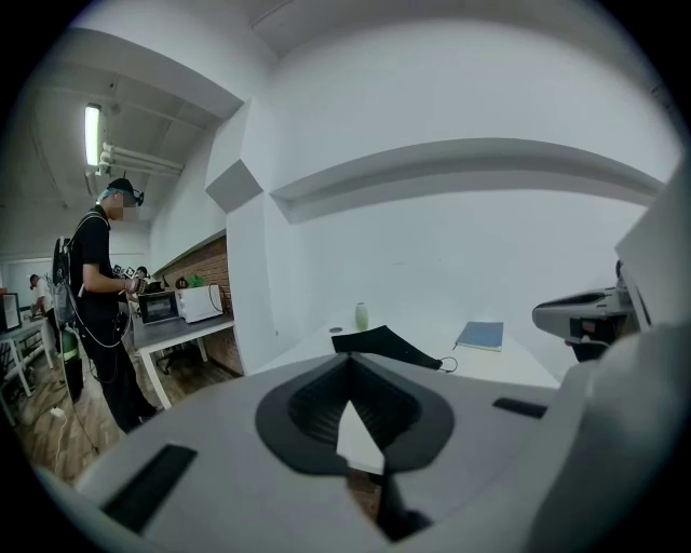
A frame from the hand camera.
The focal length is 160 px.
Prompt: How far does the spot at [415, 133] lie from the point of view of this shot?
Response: 0.461 meters

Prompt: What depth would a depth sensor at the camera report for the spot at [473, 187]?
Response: 0.515 meters

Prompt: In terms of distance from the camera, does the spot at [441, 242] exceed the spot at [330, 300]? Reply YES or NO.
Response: NO

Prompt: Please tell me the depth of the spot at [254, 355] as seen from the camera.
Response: 0.810 meters

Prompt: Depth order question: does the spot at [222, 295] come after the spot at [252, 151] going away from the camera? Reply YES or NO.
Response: YES

